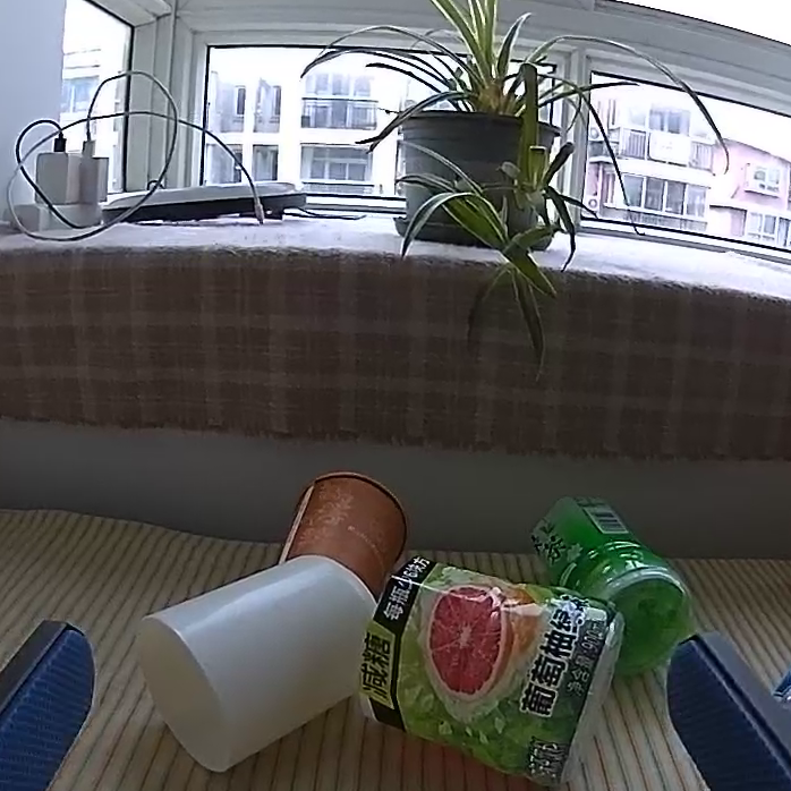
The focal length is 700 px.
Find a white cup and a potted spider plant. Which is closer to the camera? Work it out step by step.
White cup: at (243, 662), depth ≈ 25.6 cm
Potted spider plant: at (475, 110), depth ≈ 54.3 cm
Comparison: 25.6 < 54.3
Answer: white cup
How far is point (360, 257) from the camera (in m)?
0.45
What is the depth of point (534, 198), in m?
0.43
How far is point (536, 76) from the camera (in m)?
0.44
